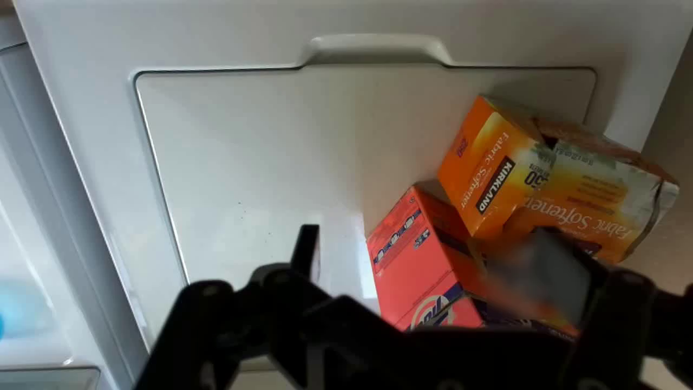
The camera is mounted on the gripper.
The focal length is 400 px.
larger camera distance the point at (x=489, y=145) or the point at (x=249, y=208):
The point at (x=249, y=208).
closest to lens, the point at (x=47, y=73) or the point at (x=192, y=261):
The point at (x=47, y=73).
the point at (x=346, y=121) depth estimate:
45 cm.
